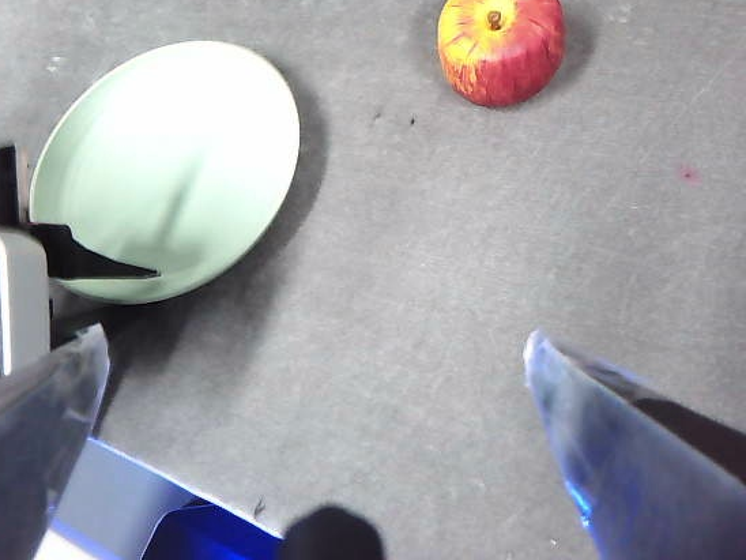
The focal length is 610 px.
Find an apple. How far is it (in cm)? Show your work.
Location: (501, 38)
Opposite edges: (437, 39), (564, 39)
Apparent size = 564 - 437 = 127 px
Actual size: about 6.9 cm
Distance = focal length * actual size / apparent size = 610 * 6.9 / 127 = 33.1 cm
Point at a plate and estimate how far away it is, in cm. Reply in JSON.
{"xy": [176, 151], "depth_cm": 44.4}
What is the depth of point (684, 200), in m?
0.328
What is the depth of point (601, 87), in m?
0.369
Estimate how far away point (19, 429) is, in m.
0.096
